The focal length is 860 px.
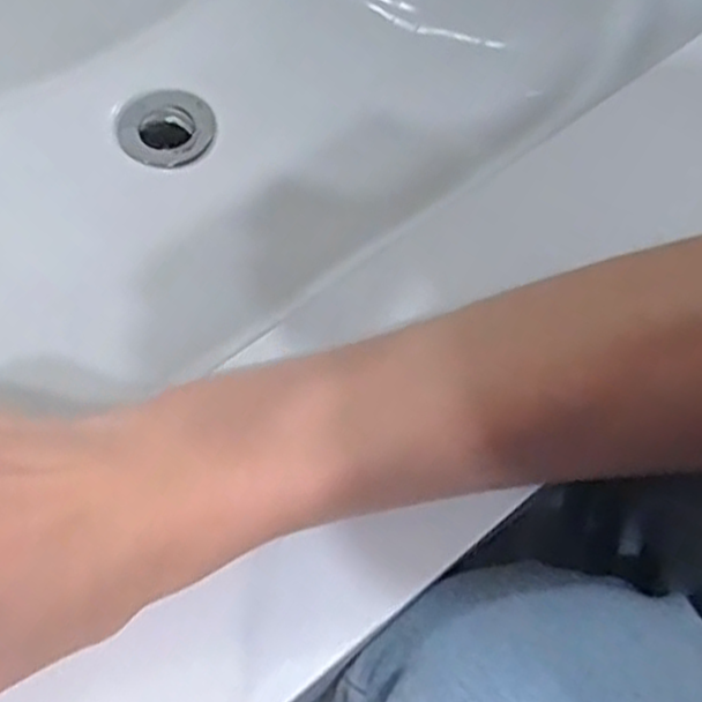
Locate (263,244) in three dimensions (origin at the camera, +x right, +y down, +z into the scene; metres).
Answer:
(-0.045, -0.055, 0.434)

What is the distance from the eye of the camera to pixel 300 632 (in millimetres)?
256

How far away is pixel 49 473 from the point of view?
0.212 metres

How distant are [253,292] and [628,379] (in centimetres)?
21.0

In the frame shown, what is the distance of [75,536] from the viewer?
8.22 inches

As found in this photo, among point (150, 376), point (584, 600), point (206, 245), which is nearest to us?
point (584, 600)

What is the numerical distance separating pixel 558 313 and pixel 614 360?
0.020 meters

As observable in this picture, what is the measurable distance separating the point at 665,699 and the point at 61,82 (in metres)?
0.436

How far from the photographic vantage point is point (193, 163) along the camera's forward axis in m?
0.500

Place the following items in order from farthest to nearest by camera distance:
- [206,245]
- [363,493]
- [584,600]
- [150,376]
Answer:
[206,245] → [150,376] → [584,600] → [363,493]

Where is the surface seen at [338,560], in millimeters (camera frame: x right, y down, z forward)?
(-5, 60, 265)

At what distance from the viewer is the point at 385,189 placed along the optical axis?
441mm

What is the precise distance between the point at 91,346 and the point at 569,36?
29.0 cm

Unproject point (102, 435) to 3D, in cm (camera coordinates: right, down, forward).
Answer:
(-6.7, 2.2, 22.9)

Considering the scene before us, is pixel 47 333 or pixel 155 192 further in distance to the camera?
pixel 155 192

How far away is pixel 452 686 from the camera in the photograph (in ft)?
0.815

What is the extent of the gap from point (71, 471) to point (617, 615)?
0.155m

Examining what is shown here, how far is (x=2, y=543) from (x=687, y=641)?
0.603 feet

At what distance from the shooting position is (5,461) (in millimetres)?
209

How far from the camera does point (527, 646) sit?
251 millimetres

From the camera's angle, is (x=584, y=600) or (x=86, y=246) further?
(x=86, y=246)

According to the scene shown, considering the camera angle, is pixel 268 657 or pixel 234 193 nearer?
pixel 268 657

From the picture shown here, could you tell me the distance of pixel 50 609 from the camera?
0.202 metres
